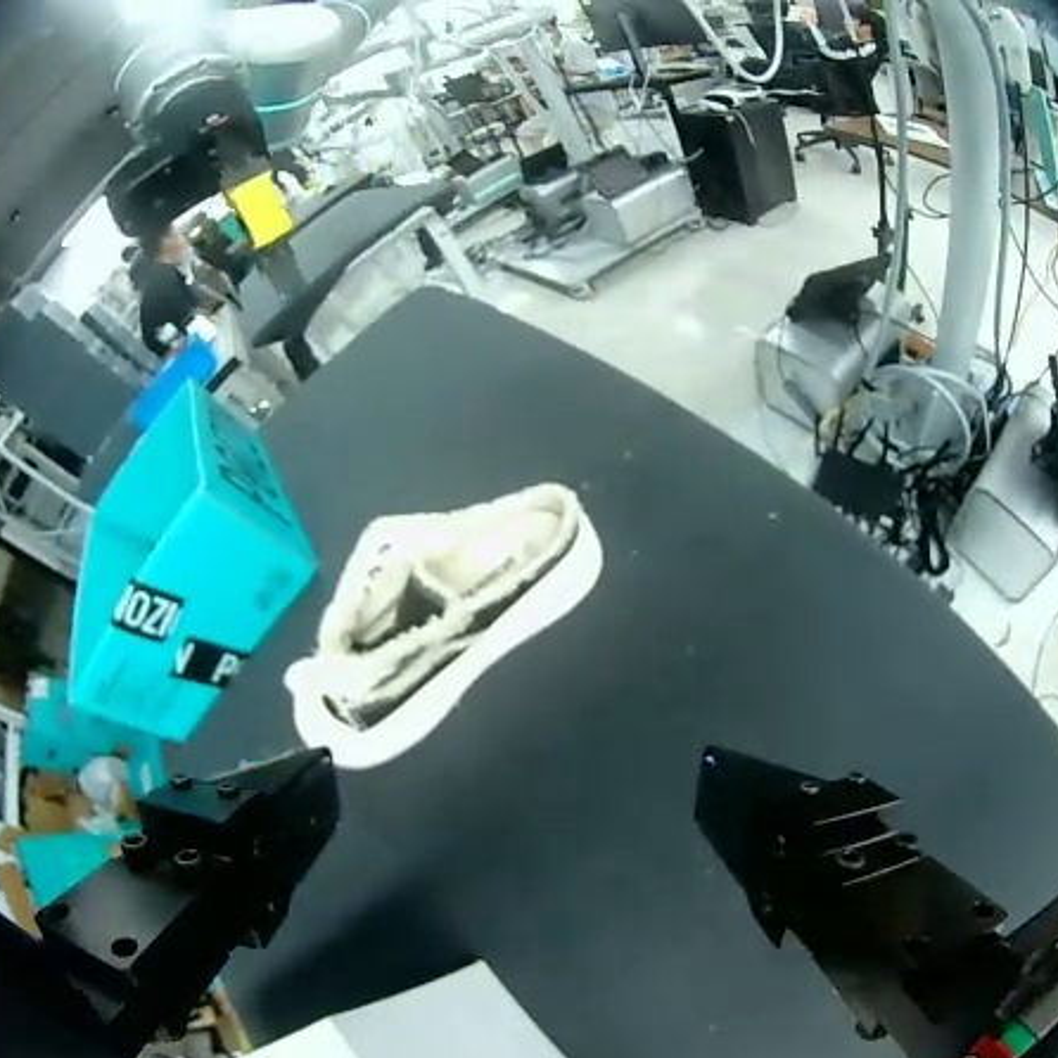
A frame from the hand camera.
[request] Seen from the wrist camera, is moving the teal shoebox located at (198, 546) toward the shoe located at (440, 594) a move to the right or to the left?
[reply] Right.
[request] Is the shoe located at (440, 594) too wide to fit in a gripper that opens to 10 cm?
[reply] Yes.
